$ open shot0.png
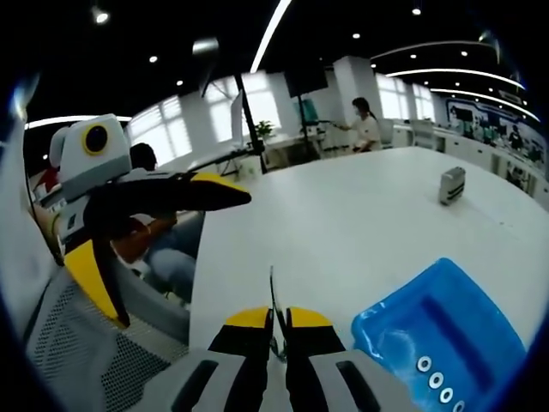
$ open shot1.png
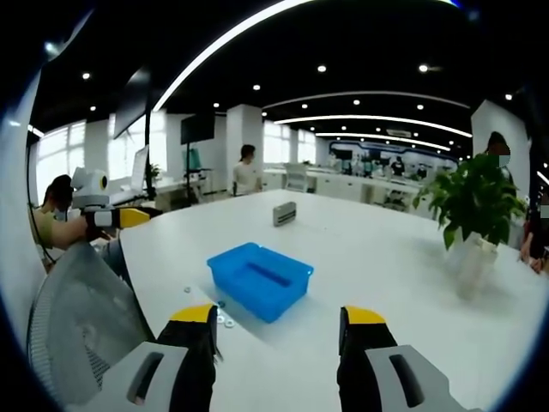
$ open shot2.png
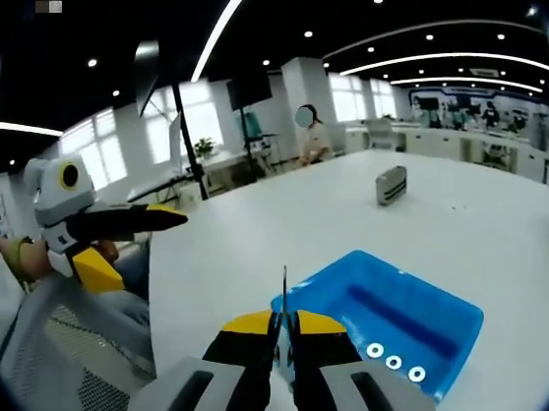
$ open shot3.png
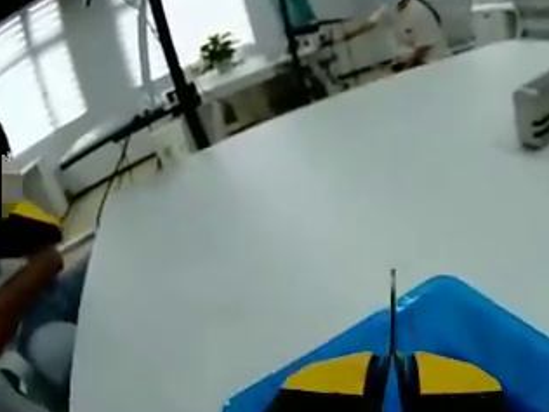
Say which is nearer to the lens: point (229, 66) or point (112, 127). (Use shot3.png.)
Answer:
point (112, 127)
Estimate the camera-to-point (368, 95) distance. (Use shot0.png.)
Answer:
283 cm
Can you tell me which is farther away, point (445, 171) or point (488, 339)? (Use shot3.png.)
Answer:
point (445, 171)
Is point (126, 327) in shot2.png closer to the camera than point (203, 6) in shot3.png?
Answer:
yes
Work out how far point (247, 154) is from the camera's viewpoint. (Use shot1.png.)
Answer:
237 cm
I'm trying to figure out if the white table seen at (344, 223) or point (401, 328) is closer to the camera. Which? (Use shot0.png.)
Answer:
point (401, 328)
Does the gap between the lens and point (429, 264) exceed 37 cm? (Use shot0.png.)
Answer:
no
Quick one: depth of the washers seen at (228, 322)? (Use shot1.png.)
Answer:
24 cm
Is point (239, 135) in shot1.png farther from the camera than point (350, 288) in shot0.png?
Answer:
yes
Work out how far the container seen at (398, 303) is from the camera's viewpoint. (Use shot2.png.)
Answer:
17 cm
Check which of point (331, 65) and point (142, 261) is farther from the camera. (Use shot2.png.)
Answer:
point (331, 65)
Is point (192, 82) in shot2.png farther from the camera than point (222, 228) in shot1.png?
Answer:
yes
